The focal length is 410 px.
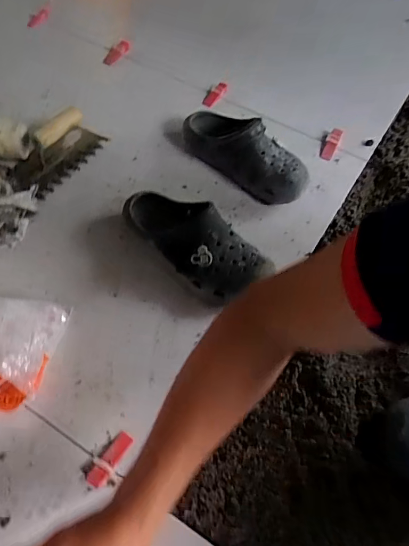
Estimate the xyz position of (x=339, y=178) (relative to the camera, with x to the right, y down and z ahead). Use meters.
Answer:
(0.250, -0.174, 0.855)

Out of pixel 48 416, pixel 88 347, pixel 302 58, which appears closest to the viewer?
pixel 48 416

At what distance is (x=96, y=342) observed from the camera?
571 millimetres

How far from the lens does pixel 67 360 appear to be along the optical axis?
54.0 centimetres

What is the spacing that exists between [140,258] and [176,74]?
1.750ft

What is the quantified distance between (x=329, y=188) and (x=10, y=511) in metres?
0.749

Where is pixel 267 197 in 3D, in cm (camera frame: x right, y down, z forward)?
(10.5, -12.9, 77.3)

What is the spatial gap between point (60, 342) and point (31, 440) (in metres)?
0.137

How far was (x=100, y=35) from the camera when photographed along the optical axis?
99.9 centimetres

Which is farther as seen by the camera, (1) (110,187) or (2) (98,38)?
(2) (98,38)

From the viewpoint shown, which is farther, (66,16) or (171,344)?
(66,16)

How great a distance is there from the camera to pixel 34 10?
1054mm

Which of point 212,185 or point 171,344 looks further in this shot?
point 212,185

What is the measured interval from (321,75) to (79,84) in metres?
0.595

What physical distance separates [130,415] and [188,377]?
0.164m

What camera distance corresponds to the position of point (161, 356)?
0.582 metres

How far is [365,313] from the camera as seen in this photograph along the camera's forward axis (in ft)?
1.041

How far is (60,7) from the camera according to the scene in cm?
102.2

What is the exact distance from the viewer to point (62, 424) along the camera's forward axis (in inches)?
19.56

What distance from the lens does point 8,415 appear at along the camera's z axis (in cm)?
48.4

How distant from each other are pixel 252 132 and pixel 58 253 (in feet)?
1.280

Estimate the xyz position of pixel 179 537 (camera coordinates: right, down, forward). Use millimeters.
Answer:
(-29, 309, 446)

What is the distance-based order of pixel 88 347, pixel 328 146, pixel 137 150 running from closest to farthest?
pixel 88 347, pixel 137 150, pixel 328 146
